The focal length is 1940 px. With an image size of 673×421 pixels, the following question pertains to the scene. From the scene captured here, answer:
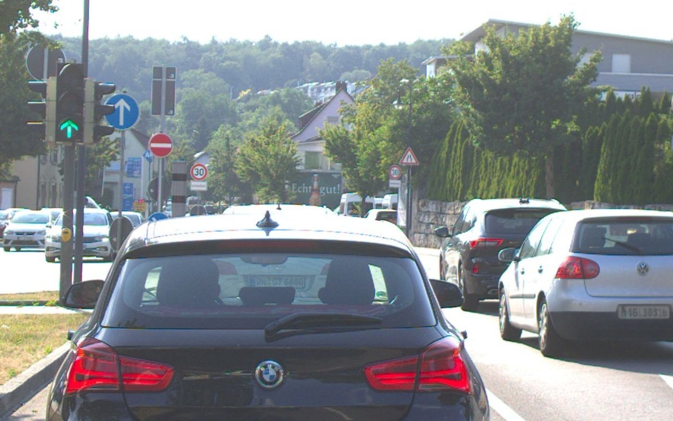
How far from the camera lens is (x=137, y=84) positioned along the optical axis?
31.7 m

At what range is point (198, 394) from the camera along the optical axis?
7.02 meters

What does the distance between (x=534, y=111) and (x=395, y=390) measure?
2113 inches

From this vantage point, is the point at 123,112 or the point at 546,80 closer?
the point at 123,112

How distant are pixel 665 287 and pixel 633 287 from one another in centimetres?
30

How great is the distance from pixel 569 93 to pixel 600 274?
42.9m

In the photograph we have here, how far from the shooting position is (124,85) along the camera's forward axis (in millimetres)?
27834

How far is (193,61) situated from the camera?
4929 cm

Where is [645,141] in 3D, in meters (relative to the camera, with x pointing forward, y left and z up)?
(57.84, -9.16, 2.02)

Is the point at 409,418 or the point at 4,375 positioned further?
the point at 4,375

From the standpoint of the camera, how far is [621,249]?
60.3ft

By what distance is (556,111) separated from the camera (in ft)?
199

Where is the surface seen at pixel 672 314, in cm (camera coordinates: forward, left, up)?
(1822, -314, -96)

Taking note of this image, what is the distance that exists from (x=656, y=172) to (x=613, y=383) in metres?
41.3

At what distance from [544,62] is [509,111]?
6.24 ft

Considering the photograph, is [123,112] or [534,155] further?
[534,155]

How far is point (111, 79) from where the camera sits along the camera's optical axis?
27.8m

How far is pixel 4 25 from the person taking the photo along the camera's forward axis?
16.8m

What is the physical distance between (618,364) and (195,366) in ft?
38.8

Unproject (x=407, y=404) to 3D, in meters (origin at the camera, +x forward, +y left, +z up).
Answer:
(6.95, -0.25, -0.69)

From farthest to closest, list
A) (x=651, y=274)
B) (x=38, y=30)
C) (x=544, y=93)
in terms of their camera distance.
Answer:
(x=544, y=93), (x=651, y=274), (x=38, y=30)

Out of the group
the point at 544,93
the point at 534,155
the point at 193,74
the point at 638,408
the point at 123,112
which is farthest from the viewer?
the point at 534,155

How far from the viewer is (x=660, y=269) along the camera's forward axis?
722 inches
